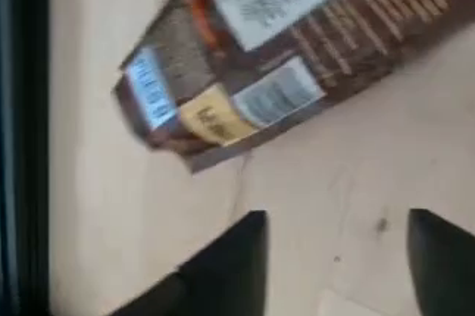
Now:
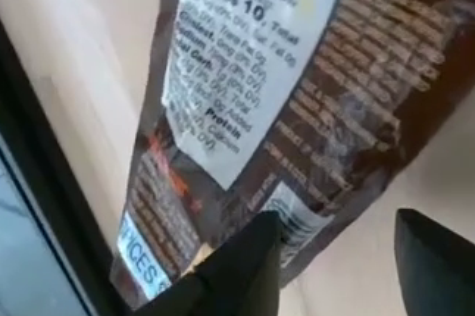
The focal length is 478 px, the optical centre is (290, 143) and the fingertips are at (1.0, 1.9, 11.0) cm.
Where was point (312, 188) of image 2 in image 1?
[320, 67]
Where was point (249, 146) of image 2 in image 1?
[278, 26]
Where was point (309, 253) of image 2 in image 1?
[294, 119]
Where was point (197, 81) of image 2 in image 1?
out of view
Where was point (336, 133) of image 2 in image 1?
[351, 34]
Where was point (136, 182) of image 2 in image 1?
[162, 26]
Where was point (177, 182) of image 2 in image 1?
[207, 34]
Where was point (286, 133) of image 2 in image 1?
[312, 25]
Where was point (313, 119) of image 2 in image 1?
[337, 21]
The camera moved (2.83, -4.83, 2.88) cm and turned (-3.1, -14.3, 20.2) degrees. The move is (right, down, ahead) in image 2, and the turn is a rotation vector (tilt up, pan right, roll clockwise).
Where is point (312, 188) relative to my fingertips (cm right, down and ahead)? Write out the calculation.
In image 1: (320, 67)
Lens distortion: small
With the camera's turn undone = (320, 67) rotated by (3.1, 14.3, -20.2) degrees = (408, 9)
Disparity in y = 9 - 188 = -179 px
Pixels from centre = 9 - 143 = -134 px
Depth = (focal length * move down - pixels from centre * move ahead) / disparity = (478 * (-4.83) - (-134) * 2.88) / (-179) = (-2308.74 - (-385.92)) / (-179) = -1922.82 / (-179) = 10.7 cm
Right of the camera = (x - centre x) * depth / focal length = (312 - 290) * 10.7 / 478 = 0.5 cm
Down from the camera = (y - centre y) * depth / focal length = (188 - 143) * 10.7 / 478 = 1.0 cm
From the fingertips = (right, down, depth) - fingertips = (0.5, 1.0, 10.7) - (1.0, 1.9, 11.0) = (-0.5, -0.9, -0.3) cm
Would the fingertips close on that exact spot? yes
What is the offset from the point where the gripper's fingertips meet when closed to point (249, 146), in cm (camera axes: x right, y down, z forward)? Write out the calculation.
In image 1: (278, 26)
Lens distortion: small
With the camera's turn undone = (278, 26) rotated by (3.1, 14.3, -20.2) degrees = (351, -13)
Disparity in y = -13 - 146 = -159 px
Pixels from centre = -13 - 143 = -156 px
Depth = (focal length * move down - pixels from centre * move ahead) / disparity = (478 * (-4.83) - (-156) * 2.88) / (-159) = (-2308.74 - (-449.28)) / (-159) = -1859.46 / (-159) = 11.7 cm
Right of the camera = (x - centre x) * depth / focal length = (249 - 290) * 11.7 / 478 = -1.0 cm
Down from the camera = (y - centre y) * depth / focal length = (146 - 143) * 11.7 / 478 = 0.1 cm
From the fingertips = (right, down, depth) - fingertips = (-1.0, 0.1, 11.7) - (1.0, 1.9, 11.0) = (-2.0, -1.8, 0.7) cm
Would the fingertips close on that exact spot? maybe
